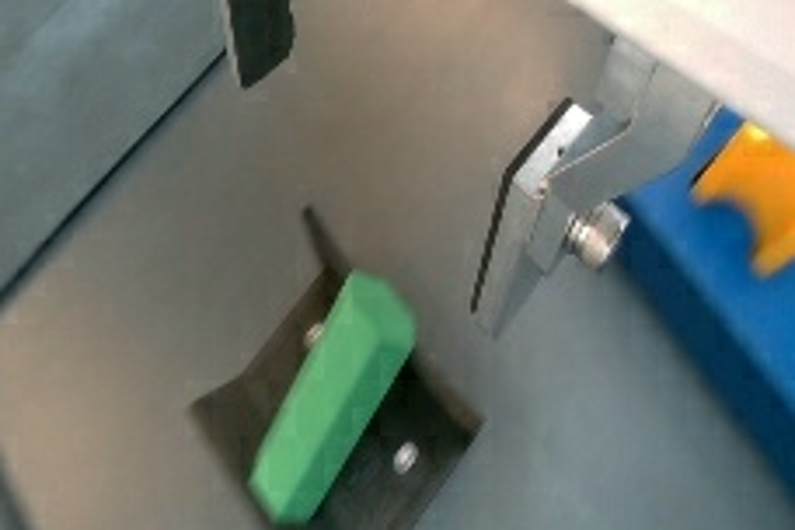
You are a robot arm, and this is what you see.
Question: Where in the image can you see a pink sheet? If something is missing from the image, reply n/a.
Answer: n/a

Question: Width of the fixture @ column 343, row 444 greater than 2 centimetres? Answer yes or no. If something is missing from the image, reply n/a.
Answer: Yes.

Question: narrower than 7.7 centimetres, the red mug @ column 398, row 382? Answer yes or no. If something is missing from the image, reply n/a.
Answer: n/a

